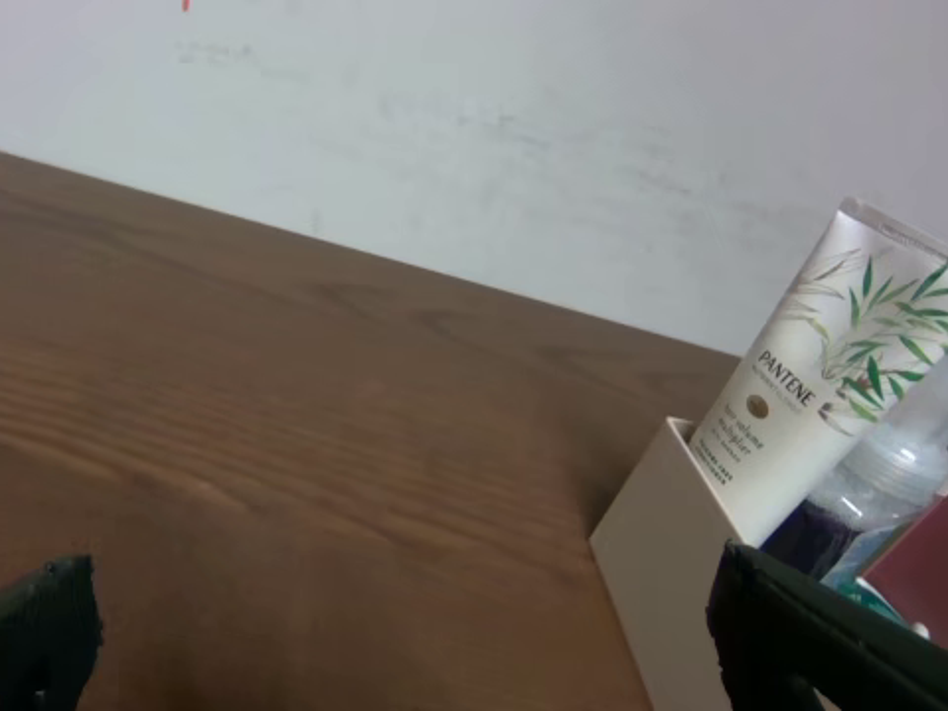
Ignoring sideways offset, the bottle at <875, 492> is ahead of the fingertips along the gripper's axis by 155 mm.
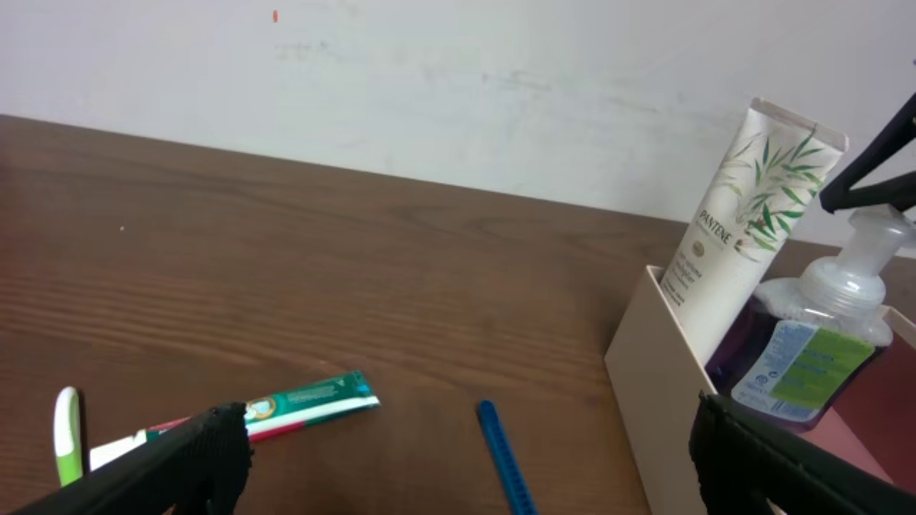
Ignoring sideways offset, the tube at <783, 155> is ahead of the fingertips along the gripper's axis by 164 mm.
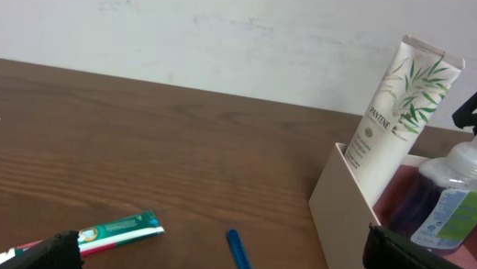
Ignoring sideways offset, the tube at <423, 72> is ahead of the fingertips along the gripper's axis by 164 mm.
